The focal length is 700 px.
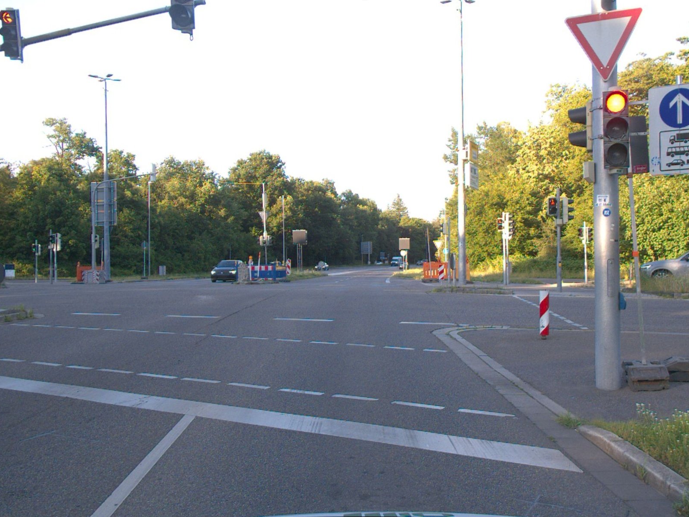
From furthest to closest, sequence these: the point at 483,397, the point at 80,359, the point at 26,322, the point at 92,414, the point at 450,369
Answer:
the point at 26,322, the point at 80,359, the point at 450,369, the point at 483,397, the point at 92,414

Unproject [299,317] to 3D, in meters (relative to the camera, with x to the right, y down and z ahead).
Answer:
(-1.07, 1.33, 16.54)

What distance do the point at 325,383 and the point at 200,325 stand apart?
7.40 meters

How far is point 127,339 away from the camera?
12.7m

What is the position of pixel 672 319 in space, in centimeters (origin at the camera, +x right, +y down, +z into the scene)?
(699, 124, 1465)

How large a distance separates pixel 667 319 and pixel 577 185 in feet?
158

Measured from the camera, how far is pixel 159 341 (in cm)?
1239

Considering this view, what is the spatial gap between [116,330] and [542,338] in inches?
331

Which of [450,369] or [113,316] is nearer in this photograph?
[450,369]

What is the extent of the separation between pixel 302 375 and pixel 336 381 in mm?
588

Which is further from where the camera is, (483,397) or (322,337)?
(322,337)

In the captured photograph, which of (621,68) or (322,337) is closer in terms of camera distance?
(621,68)

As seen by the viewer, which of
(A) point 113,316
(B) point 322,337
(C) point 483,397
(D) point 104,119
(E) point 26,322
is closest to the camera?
(C) point 483,397

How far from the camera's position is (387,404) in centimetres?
718

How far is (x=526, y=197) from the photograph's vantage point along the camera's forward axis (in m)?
63.5

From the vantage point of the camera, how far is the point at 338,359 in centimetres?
1003

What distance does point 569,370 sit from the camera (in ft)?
29.1

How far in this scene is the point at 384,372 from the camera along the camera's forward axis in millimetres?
8930

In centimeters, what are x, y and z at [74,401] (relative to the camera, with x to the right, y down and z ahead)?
(-281, 142, 731)

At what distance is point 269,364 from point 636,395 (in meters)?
4.78

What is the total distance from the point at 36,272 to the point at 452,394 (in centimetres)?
6523

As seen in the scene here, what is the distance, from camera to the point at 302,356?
1034cm

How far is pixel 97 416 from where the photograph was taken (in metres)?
6.72
